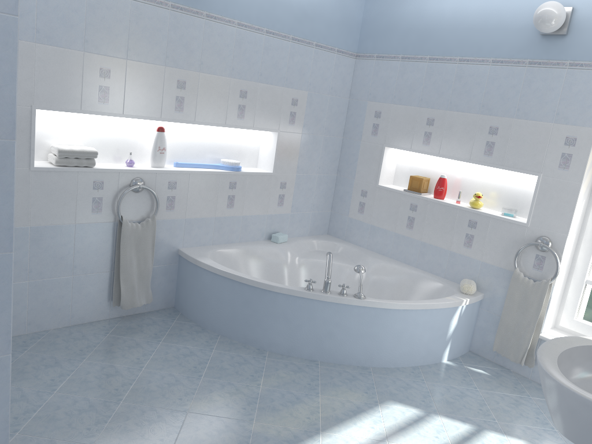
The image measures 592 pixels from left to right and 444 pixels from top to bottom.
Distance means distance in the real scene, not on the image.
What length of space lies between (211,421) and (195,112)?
1973 mm

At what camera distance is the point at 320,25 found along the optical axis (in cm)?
400

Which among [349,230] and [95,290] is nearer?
[95,290]

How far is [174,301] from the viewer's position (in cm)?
373

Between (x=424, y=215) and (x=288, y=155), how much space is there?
117cm

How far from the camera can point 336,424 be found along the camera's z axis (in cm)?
262

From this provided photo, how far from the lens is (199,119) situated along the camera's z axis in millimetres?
3480

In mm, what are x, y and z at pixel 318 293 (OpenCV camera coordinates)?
(140, 442, 3148)

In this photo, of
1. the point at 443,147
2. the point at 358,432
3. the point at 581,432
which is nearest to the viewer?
the point at 581,432

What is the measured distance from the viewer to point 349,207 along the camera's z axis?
4494 mm

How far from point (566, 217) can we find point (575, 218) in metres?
0.06

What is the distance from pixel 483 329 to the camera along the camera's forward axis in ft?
12.0

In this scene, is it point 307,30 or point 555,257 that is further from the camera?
point 307,30

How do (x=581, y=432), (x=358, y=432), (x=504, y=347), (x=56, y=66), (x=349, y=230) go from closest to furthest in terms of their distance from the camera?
(x=581, y=432) → (x=358, y=432) → (x=56, y=66) → (x=504, y=347) → (x=349, y=230)

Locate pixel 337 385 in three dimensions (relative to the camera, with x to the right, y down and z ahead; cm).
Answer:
(24, 95, 299)

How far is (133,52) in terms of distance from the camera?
3.06m

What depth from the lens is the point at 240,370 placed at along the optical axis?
3003 mm

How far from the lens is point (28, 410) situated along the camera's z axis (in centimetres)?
238

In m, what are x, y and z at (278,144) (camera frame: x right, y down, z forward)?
(-0.14, -0.60, 4.02)

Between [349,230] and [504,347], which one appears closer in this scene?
[504,347]

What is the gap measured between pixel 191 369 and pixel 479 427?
162 cm

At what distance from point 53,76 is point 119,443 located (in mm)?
1931

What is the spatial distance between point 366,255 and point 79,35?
2593mm
